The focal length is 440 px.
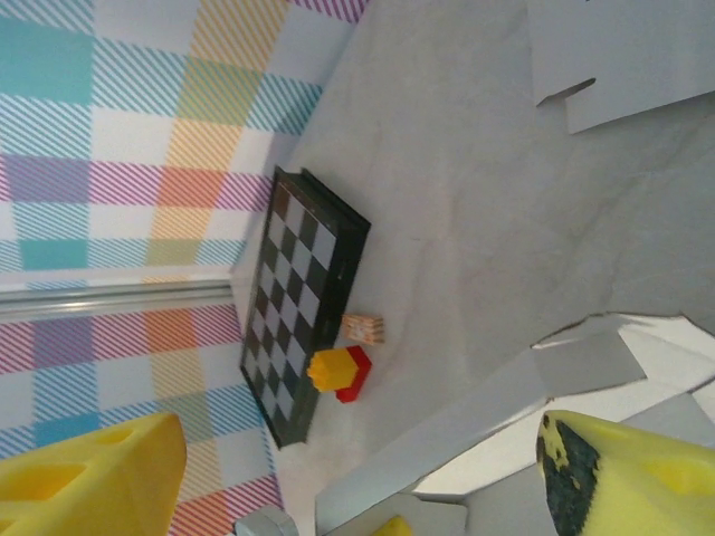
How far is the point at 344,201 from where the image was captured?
1.717ft

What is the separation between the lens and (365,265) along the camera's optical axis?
1.620 feet

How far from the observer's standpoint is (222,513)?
2.393ft

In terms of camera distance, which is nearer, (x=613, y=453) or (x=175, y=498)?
(x=613, y=453)

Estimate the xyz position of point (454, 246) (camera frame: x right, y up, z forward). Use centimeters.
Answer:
(8.9, 2.0, 38.3)

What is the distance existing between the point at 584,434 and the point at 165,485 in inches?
3.14

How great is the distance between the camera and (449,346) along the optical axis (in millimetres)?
392

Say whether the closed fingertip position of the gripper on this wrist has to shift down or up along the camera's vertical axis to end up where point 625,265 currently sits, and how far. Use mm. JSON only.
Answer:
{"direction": "up", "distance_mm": 38}

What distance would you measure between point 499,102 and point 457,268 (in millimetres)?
137

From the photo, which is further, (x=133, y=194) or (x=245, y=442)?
(x=245, y=442)

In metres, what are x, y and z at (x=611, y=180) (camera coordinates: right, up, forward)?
(0.161, 0.055, 0.270)

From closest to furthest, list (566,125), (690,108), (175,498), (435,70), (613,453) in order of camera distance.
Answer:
(613,453) → (175,498) → (690,108) → (566,125) → (435,70)

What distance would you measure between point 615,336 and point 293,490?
0.64 m

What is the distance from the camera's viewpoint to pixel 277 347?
0.61 m

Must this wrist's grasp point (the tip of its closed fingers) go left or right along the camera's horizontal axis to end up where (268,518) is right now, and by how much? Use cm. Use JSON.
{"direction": "left", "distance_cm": 5.1}

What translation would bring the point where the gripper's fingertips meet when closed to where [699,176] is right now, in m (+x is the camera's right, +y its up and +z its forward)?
(0.184, 0.085, 0.140)

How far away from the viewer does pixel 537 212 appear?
31.3 cm

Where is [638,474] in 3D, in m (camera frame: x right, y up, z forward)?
(0.042, -0.030, 0.064)

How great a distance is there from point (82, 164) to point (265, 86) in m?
0.25

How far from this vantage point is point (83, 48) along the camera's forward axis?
0.43 meters

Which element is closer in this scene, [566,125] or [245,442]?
[566,125]

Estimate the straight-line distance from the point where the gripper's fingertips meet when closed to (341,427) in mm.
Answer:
491

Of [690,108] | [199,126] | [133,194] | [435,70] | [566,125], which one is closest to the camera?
[690,108]

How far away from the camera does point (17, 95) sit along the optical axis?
1.480 feet

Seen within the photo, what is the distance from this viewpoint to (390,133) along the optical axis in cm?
44.7

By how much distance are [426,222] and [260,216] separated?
413 millimetres

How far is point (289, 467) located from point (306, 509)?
0.223 ft
